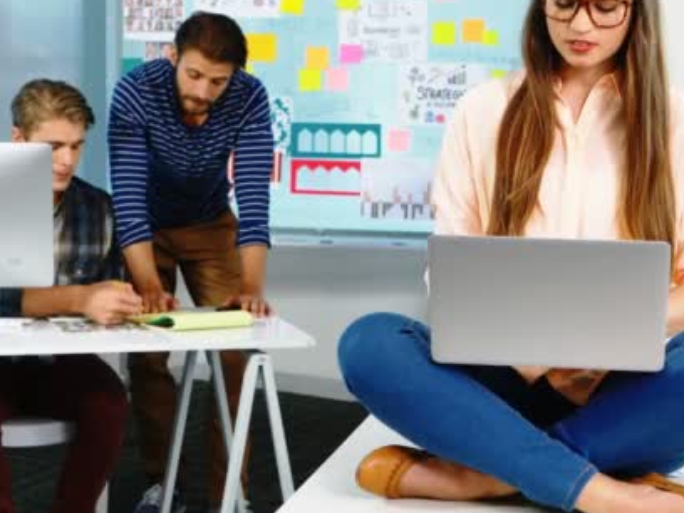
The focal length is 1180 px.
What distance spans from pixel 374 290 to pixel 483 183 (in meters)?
2.63

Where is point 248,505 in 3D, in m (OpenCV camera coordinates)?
(-0.24, 0.63, 3.00)

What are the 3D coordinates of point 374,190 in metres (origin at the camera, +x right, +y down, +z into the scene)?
(0.11, -0.22, 3.92)

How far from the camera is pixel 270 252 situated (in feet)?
14.9

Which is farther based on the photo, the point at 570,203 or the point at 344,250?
the point at 344,250

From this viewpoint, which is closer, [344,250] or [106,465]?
[106,465]

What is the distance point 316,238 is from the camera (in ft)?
13.1

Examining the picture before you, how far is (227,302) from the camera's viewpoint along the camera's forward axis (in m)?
2.76

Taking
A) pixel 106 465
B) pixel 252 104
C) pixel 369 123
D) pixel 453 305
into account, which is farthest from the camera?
pixel 369 123

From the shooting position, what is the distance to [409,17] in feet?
12.5

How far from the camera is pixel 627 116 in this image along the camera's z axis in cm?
178

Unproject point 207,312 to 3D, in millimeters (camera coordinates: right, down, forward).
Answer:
(-264, 110, 2312)

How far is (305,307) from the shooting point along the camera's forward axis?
458 cm

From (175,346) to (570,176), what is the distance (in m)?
0.74

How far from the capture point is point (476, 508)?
1.48 metres

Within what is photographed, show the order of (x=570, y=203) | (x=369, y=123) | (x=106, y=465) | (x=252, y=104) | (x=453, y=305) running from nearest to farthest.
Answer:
(x=453, y=305) < (x=570, y=203) < (x=106, y=465) < (x=252, y=104) < (x=369, y=123)

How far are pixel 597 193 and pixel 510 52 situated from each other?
2.06 m

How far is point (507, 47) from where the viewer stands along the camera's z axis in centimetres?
376

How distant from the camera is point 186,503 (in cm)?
308

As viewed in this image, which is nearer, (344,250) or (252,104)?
(252,104)

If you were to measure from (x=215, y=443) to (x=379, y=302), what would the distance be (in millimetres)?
1677

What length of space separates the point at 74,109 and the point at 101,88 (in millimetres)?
1725

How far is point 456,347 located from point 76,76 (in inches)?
121
